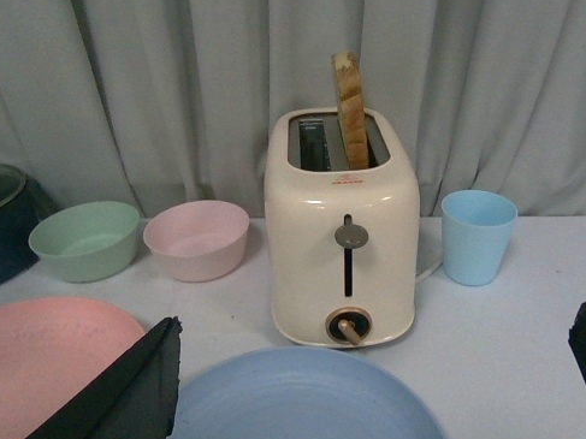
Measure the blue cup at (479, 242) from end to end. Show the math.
Physical size: about 10.3 cm
Edge pixels: (479, 190), (479, 285)
Size in pixels = 285 - 190 = 95 px
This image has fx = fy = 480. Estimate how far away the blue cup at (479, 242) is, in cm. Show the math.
Distance from the camera = focal length * physical size / size in pixels = 480 * 10.3 / 95 = 52.0 cm
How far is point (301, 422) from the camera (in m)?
0.368
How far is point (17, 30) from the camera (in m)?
0.497
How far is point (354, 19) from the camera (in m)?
0.502
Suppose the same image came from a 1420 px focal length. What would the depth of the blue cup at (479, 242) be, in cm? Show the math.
Distance from the camera = focal length * physical size / size in pixels = 1420 * 10.3 / 95 = 154.0 cm
